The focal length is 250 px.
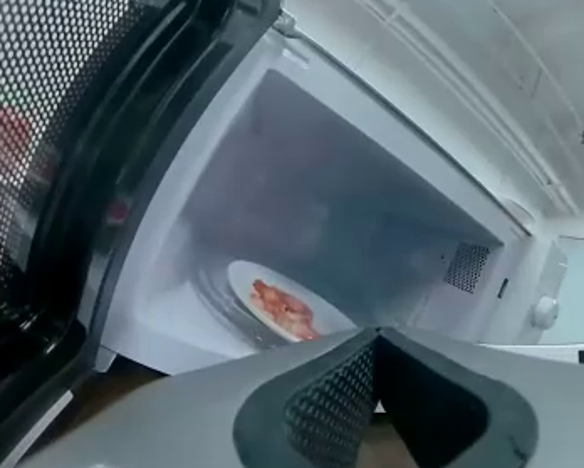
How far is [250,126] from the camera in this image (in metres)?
0.352

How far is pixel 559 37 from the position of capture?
1.142 metres

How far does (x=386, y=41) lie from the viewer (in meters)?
2.009

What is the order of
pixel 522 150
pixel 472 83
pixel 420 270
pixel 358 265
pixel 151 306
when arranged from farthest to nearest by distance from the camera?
1. pixel 522 150
2. pixel 472 83
3. pixel 358 265
4. pixel 420 270
5. pixel 151 306

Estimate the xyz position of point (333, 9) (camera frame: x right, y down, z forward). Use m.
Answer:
(0.244, -2.179, 1.910)

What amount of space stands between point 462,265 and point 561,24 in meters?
3.242

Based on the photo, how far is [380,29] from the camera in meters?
1.978

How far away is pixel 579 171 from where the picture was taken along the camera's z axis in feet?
6.650

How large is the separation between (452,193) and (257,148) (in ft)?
0.972

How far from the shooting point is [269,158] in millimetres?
397

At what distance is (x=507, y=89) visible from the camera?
1.841 metres

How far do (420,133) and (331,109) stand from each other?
2.87 inches

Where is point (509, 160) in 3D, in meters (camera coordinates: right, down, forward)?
(2.802, -0.931, 2.405)

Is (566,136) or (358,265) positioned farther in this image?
(566,136)

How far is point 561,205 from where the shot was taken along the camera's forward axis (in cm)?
227.7

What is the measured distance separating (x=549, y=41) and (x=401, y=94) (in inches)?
74.49

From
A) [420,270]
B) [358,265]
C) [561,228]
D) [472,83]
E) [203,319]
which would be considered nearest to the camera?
[203,319]

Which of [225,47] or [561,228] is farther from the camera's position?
[561,228]

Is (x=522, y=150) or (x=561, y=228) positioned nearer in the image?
(x=522, y=150)

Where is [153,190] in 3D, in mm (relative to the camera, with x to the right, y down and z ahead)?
(-72, -20, 132)

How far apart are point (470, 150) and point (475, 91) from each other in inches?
31.30

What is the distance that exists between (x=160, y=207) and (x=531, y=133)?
11.887ft

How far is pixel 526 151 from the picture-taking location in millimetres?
1946
